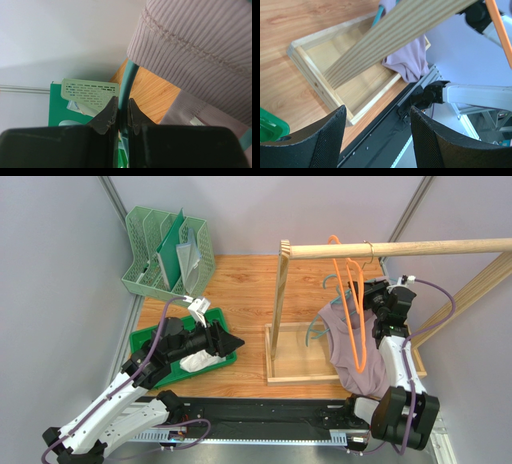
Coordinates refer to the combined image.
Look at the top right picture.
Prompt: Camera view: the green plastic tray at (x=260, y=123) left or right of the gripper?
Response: Left.

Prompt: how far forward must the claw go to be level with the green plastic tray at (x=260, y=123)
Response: 5.8cm.

